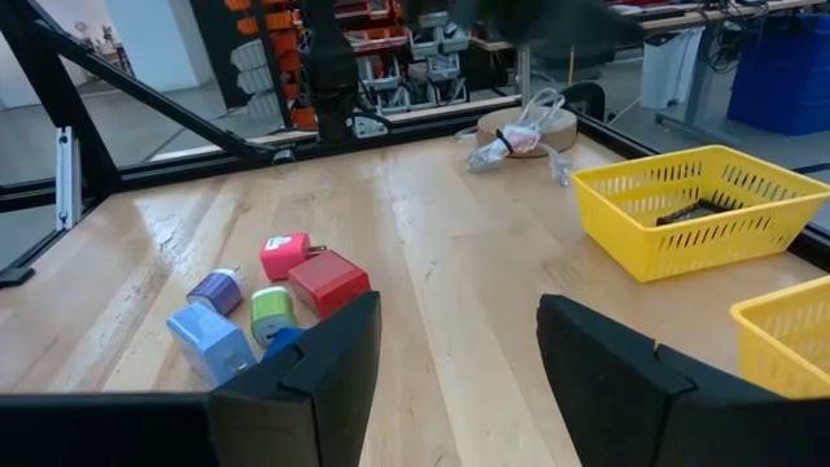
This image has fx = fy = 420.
What is the separation between the fingertips and the red plug at x=330, y=280? (in mm) Roughly is fine. Tell me briefly.

Roughly 238 millimeters.

What is the separation between the fingertips and the light blue block at x=209, y=337? (in mm) Roughly is fine. Tell me briefly.

216 millimeters.

